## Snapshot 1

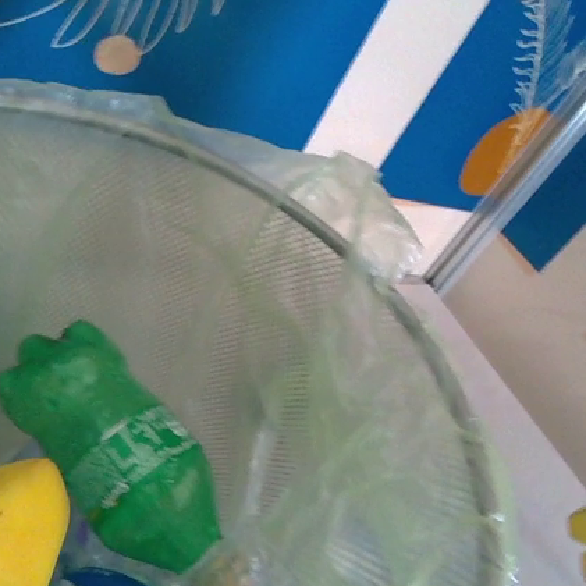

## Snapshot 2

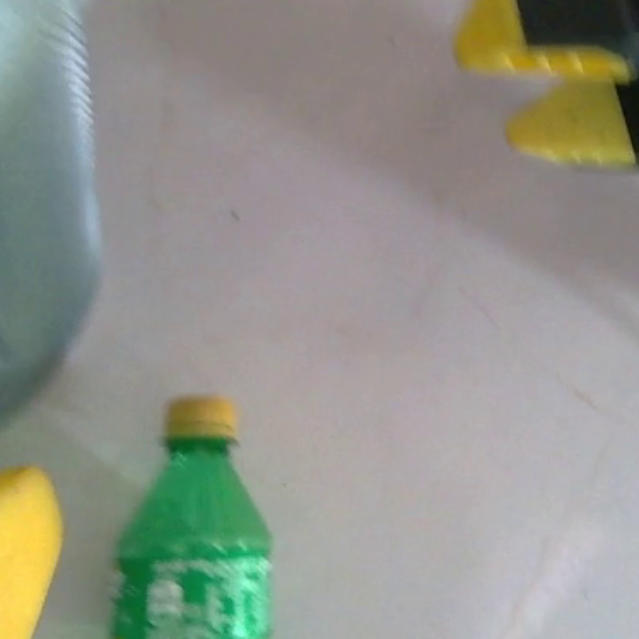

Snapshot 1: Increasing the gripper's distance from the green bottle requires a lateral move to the right.
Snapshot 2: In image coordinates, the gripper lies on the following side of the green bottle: right.
